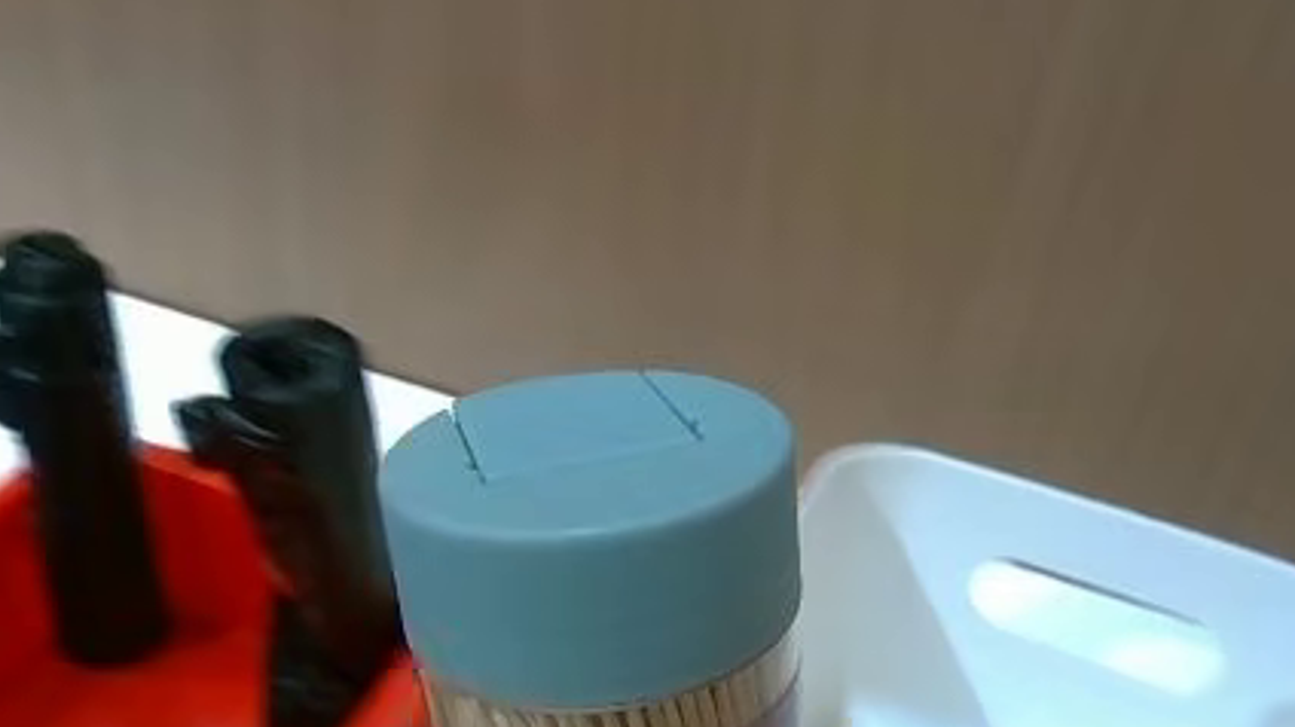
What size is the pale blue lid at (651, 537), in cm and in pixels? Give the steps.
Real size ~ 4.2 cm
Edge pixels: (392, 552), (794, 529)
Size in pixels = sqrt((794 - 392)**2 + (552 - 529)**2) = 403 px
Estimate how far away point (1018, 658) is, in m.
0.415
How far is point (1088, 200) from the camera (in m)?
0.445
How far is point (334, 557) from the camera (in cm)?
35.1
